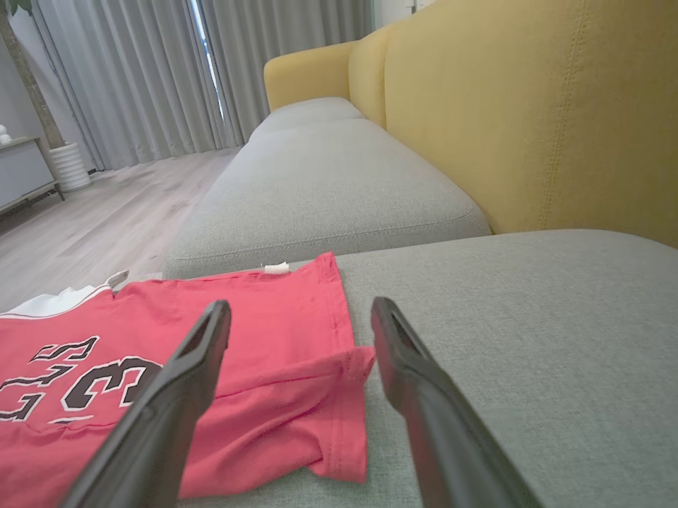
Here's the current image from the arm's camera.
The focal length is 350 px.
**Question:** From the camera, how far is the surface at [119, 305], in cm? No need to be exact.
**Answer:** 33 centimetres

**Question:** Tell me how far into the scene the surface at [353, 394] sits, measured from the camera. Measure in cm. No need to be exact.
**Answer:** 20 centimetres

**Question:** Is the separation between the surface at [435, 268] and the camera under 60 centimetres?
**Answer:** yes

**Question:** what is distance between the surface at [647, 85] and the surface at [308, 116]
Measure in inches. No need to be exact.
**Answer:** 56 inches

